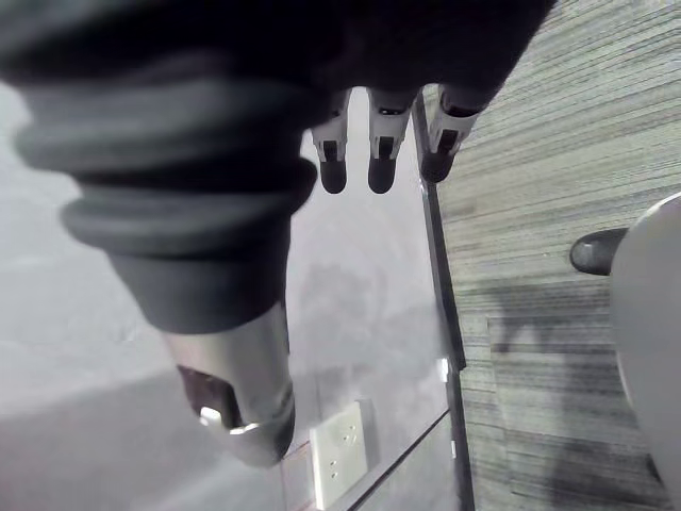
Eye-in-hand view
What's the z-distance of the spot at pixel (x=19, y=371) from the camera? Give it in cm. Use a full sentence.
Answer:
In camera coordinates, the spot at pixel (x=19, y=371) has a depth of 17 cm.
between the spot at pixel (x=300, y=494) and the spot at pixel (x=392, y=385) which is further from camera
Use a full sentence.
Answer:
Out of the spot at pixel (x=300, y=494) and the spot at pixel (x=392, y=385), the one further from the camera is the spot at pixel (x=392, y=385).
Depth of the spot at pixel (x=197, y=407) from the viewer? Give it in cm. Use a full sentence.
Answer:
Relative to the camera, the spot at pixel (x=197, y=407) sits at a depth of 7 cm.
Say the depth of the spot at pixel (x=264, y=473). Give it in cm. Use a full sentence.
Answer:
From the look of it, the spot at pixel (x=264, y=473) is 29 cm from the camera.
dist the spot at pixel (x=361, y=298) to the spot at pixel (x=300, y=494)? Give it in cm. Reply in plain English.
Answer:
Straight-line distance, the spot at pixel (x=361, y=298) to the spot at pixel (x=300, y=494): 23 cm.
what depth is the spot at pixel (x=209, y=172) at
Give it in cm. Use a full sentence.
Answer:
Along the camera's viewing axis, the spot at pixel (x=209, y=172) is 5 cm out.
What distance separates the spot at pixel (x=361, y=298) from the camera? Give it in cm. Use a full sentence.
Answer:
The z-distance from the camera to the spot at pixel (x=361, y=298) is 43 cm.
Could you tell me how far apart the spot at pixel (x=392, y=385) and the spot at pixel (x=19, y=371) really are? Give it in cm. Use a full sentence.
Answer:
In the real scene, the spot at pixel (x=392, y=385) and the spot at pixel (x=19, y=371) are separated by 41 cm, point to point.
